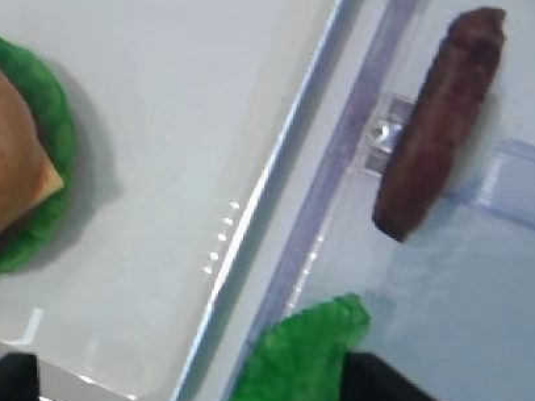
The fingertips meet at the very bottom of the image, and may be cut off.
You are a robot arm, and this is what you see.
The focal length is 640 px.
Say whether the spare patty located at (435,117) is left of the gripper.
No.

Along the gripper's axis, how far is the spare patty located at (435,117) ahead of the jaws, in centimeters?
10.0 centimeters.

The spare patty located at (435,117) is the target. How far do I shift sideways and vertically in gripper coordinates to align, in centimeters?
7.8 centimeters to the right, then 3.6 centimeters up.

